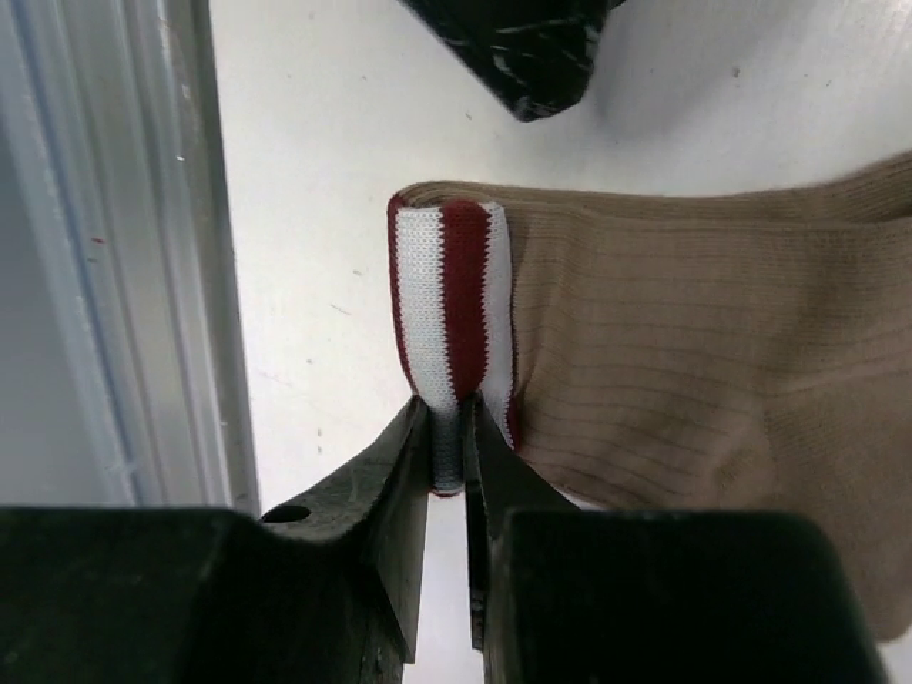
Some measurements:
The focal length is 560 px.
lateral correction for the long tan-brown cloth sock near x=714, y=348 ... right
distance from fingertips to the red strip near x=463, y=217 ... 2.1 in
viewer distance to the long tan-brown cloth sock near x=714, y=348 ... 5.0 in
